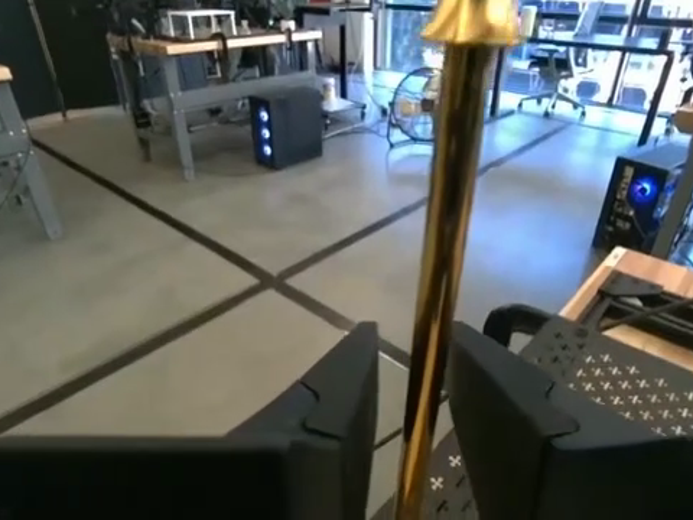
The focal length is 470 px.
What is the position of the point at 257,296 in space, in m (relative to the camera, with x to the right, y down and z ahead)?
(-0.390, 0.163, 2.091)

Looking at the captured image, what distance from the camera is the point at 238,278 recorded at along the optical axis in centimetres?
222.4

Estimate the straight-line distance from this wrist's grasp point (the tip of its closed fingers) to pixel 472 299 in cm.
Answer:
197.2

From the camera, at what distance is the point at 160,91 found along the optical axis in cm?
358.8

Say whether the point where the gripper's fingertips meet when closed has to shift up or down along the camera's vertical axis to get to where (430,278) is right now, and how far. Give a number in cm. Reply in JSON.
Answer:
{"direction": "up", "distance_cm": 1.7}

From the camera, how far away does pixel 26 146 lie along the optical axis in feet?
7.898

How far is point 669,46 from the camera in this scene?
3.559m

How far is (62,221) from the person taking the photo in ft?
9.055

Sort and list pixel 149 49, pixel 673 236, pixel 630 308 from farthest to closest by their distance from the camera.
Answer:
pixel 149 49 > pixel 673 236 > pixel 630 308

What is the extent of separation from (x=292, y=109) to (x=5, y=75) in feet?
5.385

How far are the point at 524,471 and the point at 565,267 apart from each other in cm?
237.5

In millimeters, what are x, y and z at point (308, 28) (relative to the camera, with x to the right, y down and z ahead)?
(-286, -1754, 3558)

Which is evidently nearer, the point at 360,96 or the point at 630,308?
the point at 630,308

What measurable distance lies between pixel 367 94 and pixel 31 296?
11.848 ft

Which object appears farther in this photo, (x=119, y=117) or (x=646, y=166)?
(x=119, y=117)

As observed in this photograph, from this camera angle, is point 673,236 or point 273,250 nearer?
point 673,236

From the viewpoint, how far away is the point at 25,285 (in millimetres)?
2198

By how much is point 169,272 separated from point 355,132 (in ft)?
8.235

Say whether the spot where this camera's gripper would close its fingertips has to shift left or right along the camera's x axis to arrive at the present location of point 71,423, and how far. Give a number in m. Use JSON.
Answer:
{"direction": "left", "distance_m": 0.882}

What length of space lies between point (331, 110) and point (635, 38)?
2.651 m

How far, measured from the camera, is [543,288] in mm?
2056

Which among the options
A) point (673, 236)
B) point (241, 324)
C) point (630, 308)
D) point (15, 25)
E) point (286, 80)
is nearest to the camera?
point (630, 308)

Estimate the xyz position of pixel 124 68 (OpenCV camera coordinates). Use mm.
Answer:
(-1641, -1420, 3548)

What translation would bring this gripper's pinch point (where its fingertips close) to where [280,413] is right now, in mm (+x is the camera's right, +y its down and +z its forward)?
(-25, 1, -43)

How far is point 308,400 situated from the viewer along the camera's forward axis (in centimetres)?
6.9

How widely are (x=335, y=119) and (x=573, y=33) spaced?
7.333ft

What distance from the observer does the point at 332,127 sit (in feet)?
14.192
